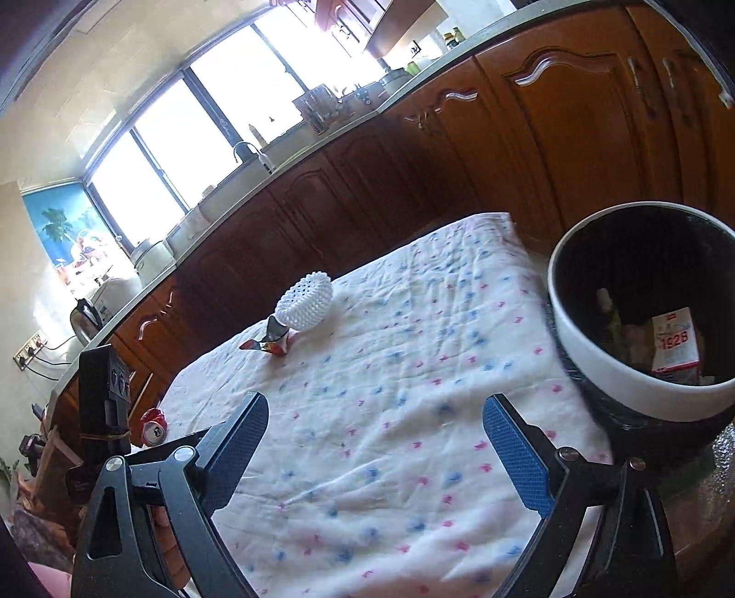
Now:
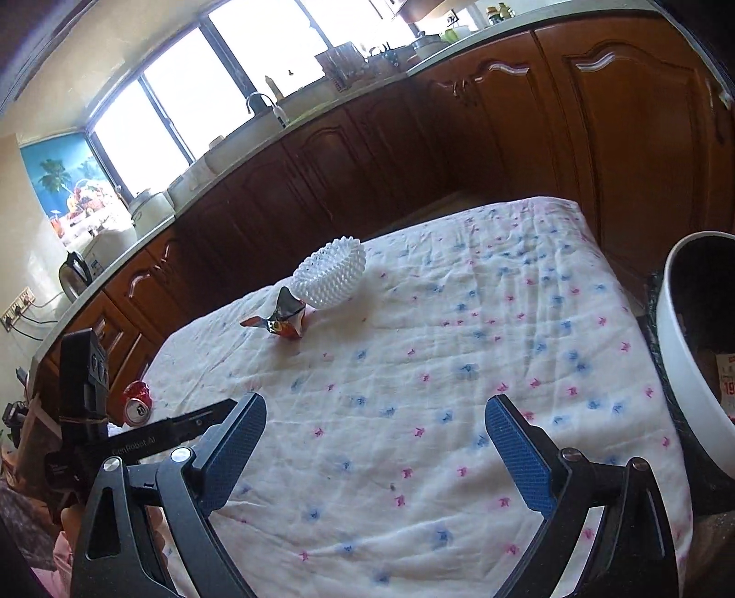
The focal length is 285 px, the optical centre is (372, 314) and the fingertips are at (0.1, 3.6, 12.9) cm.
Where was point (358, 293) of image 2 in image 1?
[328, 315]
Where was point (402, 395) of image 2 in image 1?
[352, 380]
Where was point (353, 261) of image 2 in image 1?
[321, 290]
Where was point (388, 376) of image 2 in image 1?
[344, 370]
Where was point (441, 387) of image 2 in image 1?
[377, 370]
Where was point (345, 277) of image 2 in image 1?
[316, 303]
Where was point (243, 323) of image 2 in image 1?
[241, 347]
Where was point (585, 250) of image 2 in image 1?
[501, 252]
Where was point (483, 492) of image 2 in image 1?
[401, 438]
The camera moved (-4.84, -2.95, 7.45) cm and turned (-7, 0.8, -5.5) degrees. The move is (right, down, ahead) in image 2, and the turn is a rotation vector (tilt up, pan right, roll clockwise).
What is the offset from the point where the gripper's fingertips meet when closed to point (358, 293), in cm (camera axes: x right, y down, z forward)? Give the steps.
In image 1: (328, 315)
Lens distortion: small
With the camera's turn undone = (328, 315) rotated by (7, -0.8, 5.5) degrees = (325, 276)
Parallax in x = 325 - 358 = -33 px
Pixels from centre = 325 - 372 = -47 px
Depth = (focal length × move right - pixels from centre × move ahead) / parallax = (285 × (-4.84) - (-47) × 7.45) / (-33) = (-1379.4 - (-350.15)) / (-33) = -1029.25 / (-33) = 31.2 cm
Right of the camera = (x - centre x) × depth / focal length = (358 - 372) × 31.2 / 285 = -1.5 cm
Down from the camera = (y - centre y) × depth / focal length = (293 - 314) × 31.2 / 285 = -2.3 cm
Offset = (right, down, depth) - fingertips = (-1.5, -2.3, 31.2) - (0.1, 3.6, 12.9) = (-1.6, -5.9, 18.3) cm
Between the fingers? no
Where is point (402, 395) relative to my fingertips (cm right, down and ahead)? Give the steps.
In image 1: (352, 380)
Lens distortion: small
With the camera's turn undone = (352, 380) rotated by (7, -0.8, 5.5) degrees = (344, 342)
Parallax in x = 344 - 402 = -58 px
Pixels from centre = 344 - 372 = -28 px
Depth = (focal length × move right - pixels from centre × move ahead) / parallax = (285 × (-4.84) - (-28) × 7.45) / (-58) = (-1379.4 - (-208.6)) / (-58) = -1170.8 / (-58) = 20.2 cm
Right of the camera ≈ 2.1 cm
Down from the camera ≈ 5.9 cm
Offset = (right, down, depth) - fingertips = (2.1, 5.9, 20.2) - (0.1, 3.6, 12.9) = (2.0, 2.3, 7.3) cm
Between the fingers? no
